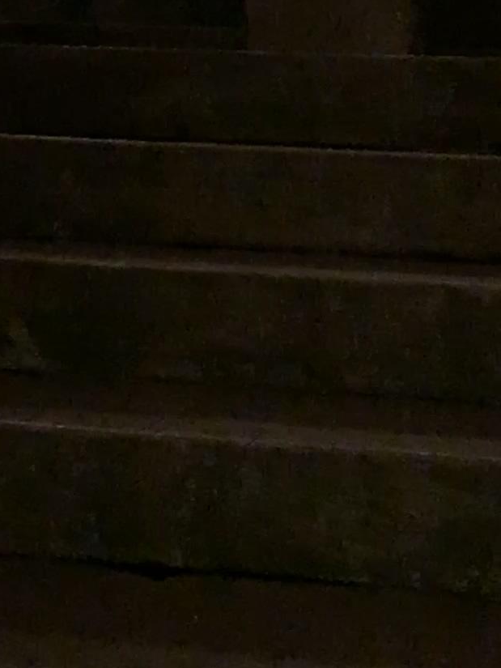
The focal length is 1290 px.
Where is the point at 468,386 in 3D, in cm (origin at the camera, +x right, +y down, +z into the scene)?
(30, 7, 174)

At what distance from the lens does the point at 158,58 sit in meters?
2.57

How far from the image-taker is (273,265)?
193 centimetres

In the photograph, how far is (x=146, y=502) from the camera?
154 centimetres

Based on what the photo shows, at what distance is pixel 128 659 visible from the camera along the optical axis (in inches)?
50.5

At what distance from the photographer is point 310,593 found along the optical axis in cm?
147

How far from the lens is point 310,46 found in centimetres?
384

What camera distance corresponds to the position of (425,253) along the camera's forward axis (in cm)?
196

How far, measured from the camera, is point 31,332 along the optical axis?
6.17ft

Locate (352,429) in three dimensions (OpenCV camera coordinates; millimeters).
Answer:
(126, 117, 1575)

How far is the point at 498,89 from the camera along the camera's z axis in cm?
233
